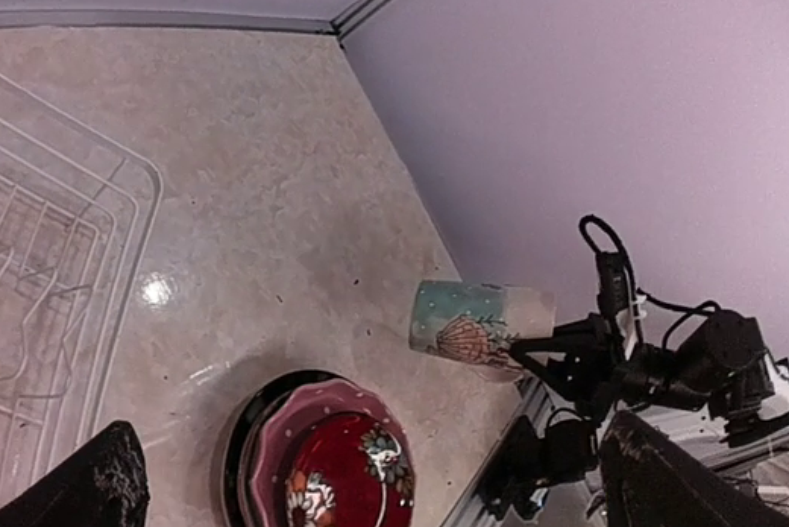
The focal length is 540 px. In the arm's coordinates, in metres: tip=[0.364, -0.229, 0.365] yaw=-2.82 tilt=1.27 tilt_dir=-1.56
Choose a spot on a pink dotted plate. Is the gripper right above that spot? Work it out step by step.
Pink dotted plate: at (310, 404)
Going straight down, the gripper lands at: (28, 487)
Error right in the picture ≈ 0.219 m
Error up in the picture ≈ 0.115 m
Picture right, in the arm's axes = (cos(yaw), sin(yaw)) = (cos(-2.82), sin(-2.82)) = (-0.949, -0.316)
Picture up, in the arm's axes = (-sin(yaw), cos(yaw)) = (0.316, -0.949)
Move = error right × picture right + error up × picture up = 0.219 × (-0.949, -0.316) + 0.115 × (0.316, -0.949) = (-0.171, -0.178) m
Target = tip + move = (0.364, -0.229) + (-0.171, -0.178) = (0.193, -0.407) m
Distance to move = √((-0.171)² + (-0.178)²) = 0.247 m
Lined up (within 0.02 m)? 0.247 ≥ 0.02, so no
